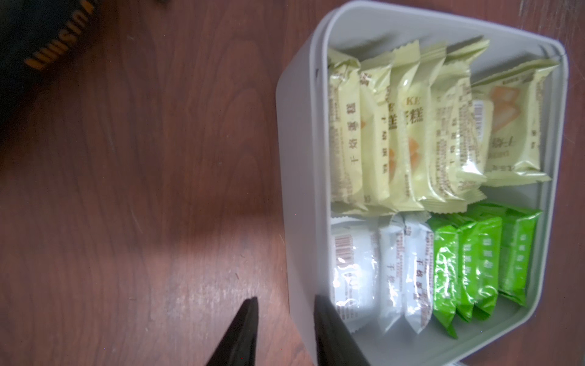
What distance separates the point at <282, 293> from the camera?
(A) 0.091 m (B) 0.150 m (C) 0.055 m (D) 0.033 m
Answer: B
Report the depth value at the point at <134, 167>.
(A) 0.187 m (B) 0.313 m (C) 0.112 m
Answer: C
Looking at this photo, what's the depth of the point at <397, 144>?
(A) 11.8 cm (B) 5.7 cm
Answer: A
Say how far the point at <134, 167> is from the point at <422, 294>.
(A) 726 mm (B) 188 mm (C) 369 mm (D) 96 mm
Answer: B
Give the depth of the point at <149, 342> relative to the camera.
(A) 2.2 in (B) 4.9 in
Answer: B
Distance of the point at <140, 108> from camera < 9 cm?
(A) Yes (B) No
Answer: B
